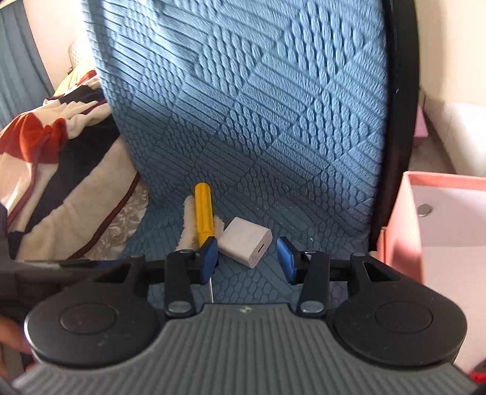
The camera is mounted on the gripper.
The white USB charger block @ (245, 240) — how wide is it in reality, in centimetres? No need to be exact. 6 cm
